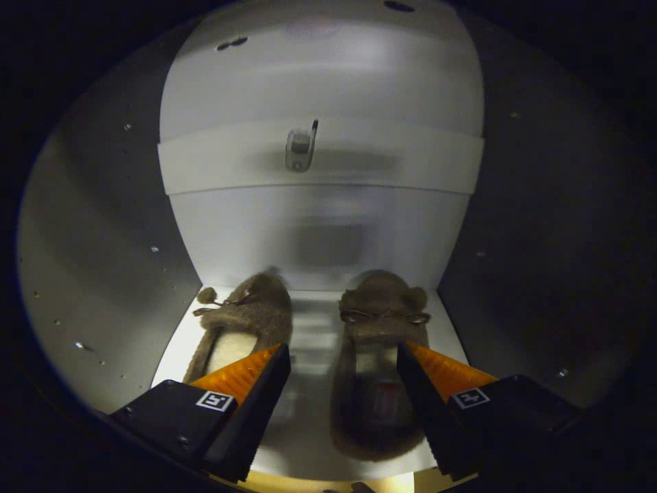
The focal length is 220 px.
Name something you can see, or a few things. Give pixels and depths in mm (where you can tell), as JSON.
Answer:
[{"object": "small fitting", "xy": [300, 146], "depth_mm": 190}, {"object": "shelf", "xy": [313, 329], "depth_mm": 244}, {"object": "side walls", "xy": [100, 274]}]

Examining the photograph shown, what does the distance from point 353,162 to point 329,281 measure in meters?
0.176

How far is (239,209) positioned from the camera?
9.50 inches

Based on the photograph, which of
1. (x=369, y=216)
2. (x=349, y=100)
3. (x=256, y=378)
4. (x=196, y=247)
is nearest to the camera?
(x=256, y=378)

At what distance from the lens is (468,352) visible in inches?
7.43

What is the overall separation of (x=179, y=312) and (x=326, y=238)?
23.1 cm

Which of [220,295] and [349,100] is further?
[220,295]

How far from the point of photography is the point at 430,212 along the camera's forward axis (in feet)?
0.755

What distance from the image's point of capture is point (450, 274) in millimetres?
264

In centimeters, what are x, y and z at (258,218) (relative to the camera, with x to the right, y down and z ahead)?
(-8.1, -3.7, 24.7)

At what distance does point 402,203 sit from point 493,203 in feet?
0.318

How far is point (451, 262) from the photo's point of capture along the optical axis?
0.263 metres

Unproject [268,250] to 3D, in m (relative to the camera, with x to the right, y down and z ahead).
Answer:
(-0.075, 0.005, 0.275)

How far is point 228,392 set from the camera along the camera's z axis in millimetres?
75

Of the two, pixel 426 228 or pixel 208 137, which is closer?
pixel 208 137

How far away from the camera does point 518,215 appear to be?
135mm

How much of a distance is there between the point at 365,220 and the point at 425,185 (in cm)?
7.8

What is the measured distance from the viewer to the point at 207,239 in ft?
0.887
